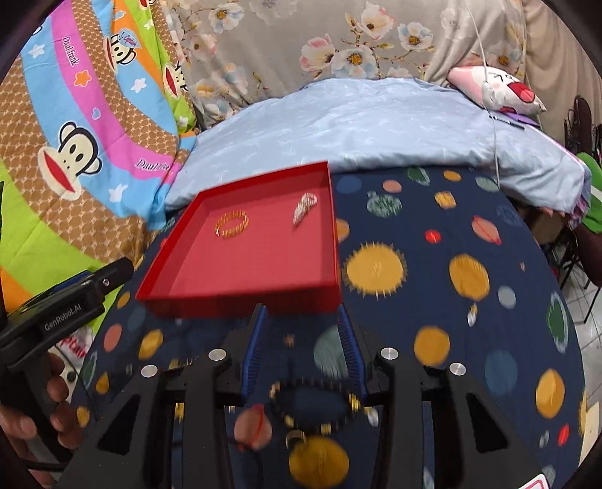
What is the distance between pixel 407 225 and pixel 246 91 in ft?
3.565

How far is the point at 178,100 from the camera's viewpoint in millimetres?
736

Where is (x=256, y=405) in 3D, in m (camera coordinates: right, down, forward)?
(-0.040, 0.132, 0.168)

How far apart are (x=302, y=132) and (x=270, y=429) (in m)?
0.582

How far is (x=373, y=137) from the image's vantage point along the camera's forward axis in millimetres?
423

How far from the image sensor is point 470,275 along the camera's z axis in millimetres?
201

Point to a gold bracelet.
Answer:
(232,223)

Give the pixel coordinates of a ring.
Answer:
(295, 435)

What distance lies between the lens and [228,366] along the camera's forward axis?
7.1 centimetres

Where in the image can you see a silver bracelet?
[304,208]

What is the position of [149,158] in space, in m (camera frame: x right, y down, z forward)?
(-0.446, -0.276, 0.531)

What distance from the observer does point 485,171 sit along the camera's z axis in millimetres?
329

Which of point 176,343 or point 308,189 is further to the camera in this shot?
point 308,189

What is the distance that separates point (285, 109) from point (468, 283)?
90.7 cm

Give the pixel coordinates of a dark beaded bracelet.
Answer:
(312,406)

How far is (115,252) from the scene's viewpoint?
35.2 cm

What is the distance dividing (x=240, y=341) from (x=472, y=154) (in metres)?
0.474

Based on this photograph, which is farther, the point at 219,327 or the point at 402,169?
the point at 402,169

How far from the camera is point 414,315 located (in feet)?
0.633

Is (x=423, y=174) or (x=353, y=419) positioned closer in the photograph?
(x=353, y=419)

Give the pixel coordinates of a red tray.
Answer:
(332, 242)

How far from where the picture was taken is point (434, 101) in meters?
0.625
